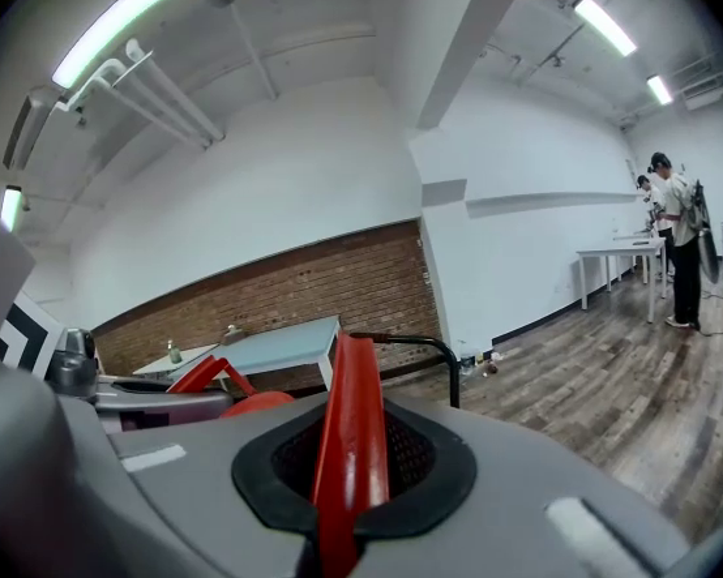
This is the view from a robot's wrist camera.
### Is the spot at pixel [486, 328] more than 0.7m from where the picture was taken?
Yes

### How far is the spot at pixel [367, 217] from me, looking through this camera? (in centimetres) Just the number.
153.8

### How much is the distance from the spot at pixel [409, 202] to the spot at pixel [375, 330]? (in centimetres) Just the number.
114.9

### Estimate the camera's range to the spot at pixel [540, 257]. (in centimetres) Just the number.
171.9

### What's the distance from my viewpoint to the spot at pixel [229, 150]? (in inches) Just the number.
56.4

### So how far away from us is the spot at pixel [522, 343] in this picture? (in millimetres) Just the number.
1591

